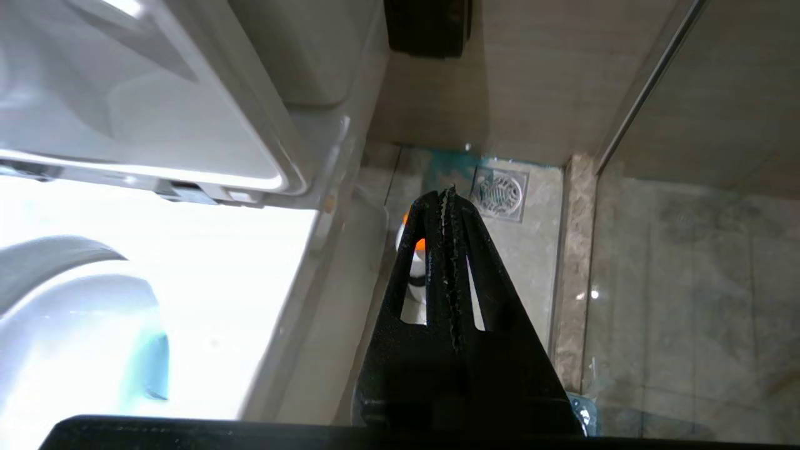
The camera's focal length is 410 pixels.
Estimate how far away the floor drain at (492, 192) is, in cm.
75.7
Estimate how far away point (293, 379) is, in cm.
33.6
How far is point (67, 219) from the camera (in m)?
0.35
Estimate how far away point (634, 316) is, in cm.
62.2
